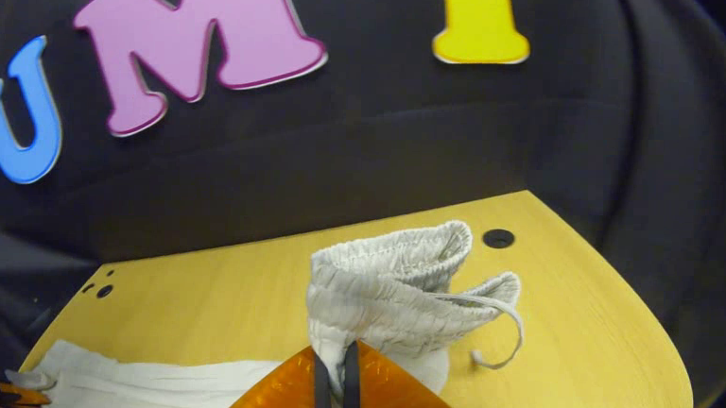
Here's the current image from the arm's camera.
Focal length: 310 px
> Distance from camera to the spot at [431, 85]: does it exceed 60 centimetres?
No.
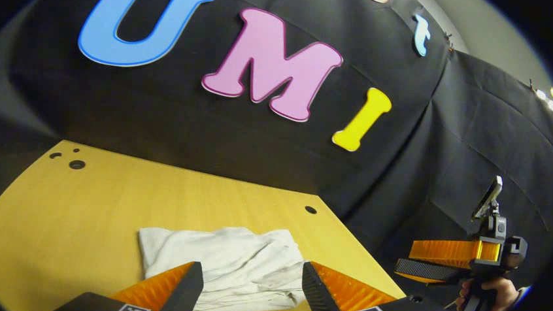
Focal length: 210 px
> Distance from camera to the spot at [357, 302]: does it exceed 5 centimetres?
Yes.
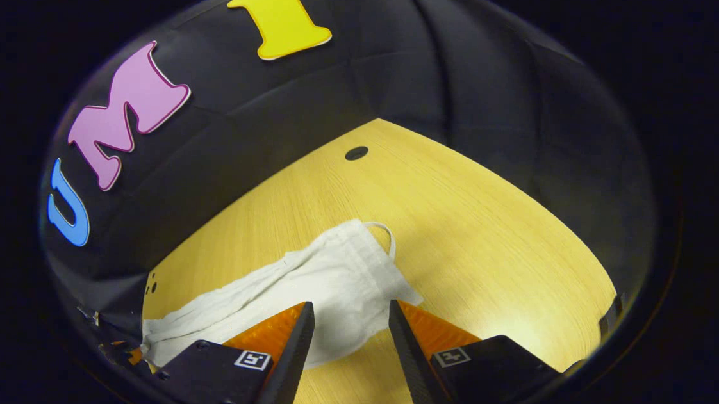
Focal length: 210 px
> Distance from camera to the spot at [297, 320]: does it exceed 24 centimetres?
No.
